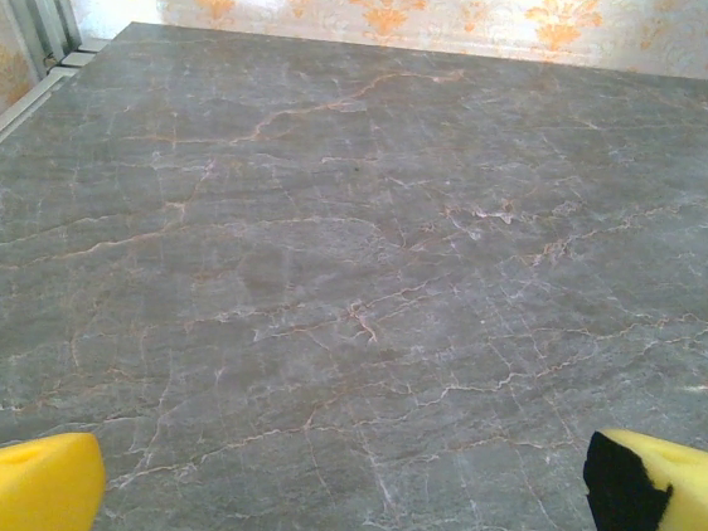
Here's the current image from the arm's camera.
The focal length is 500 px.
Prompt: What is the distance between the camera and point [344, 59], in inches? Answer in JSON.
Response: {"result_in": 15.9}

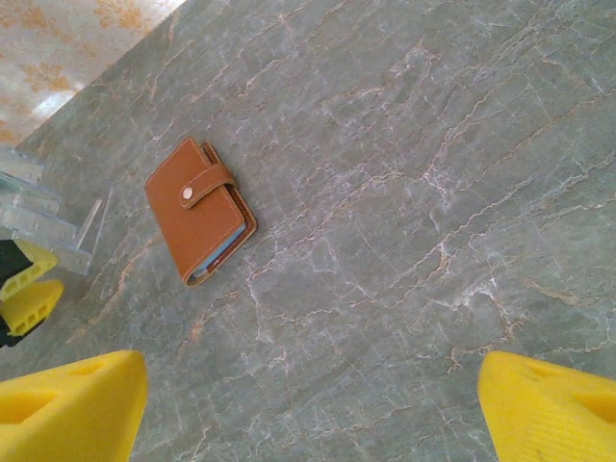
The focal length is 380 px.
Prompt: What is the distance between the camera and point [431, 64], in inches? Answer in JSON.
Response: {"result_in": 9.5}

